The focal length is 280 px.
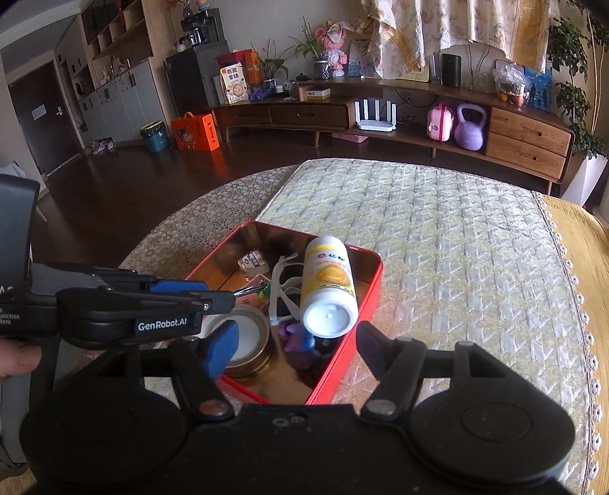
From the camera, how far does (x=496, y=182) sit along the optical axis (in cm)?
46.9

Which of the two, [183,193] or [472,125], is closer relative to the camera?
[472,125]

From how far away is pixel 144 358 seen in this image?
0.076m

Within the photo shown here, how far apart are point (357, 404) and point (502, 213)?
40.4cm

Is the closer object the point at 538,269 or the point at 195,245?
the point at 538,269

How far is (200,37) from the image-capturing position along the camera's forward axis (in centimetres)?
170.6

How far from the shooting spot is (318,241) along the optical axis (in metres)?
0.282

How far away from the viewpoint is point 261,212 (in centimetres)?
47.8

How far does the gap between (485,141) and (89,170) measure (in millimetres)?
4147

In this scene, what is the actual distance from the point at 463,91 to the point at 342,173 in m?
1.365

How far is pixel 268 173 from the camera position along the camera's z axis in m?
0.600

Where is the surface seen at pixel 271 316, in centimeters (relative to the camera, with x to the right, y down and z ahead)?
(-2.4, 5.0, 25.1)

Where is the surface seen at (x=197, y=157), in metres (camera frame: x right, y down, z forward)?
(-0.831, -0.838, 2.114)

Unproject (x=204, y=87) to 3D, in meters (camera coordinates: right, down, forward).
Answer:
(-0.755, -1.385, 1.887)

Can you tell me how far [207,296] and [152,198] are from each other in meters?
1.852

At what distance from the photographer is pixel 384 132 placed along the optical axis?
157.5 centimetres

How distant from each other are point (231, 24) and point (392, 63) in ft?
4.592

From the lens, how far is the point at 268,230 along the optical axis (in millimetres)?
349

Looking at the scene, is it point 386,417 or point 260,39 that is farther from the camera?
point 260,39

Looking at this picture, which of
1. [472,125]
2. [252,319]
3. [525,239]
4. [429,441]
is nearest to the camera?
[429,441]

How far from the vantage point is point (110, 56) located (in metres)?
2.481

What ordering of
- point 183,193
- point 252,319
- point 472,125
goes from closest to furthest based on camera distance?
point 252,319, point 472,125, point 183,193

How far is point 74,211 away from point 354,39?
8.844 feet
